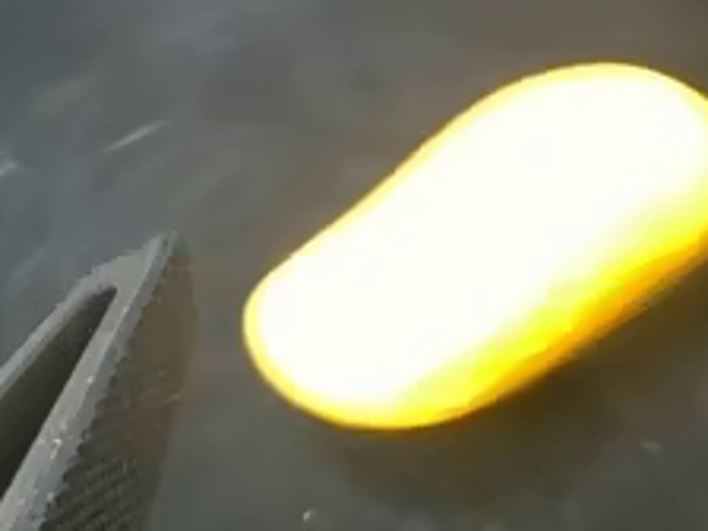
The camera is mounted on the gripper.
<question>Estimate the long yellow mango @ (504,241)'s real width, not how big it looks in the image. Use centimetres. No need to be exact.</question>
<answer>6 cm</answer>
